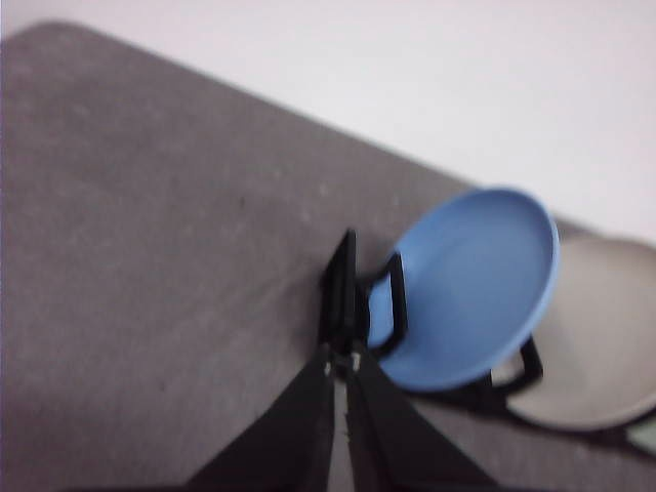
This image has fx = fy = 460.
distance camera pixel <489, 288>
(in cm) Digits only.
38.7
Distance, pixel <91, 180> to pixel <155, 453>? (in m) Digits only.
0.284
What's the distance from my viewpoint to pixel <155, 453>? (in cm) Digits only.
31.5
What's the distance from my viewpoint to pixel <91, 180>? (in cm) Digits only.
46.8
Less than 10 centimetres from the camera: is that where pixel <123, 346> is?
No.
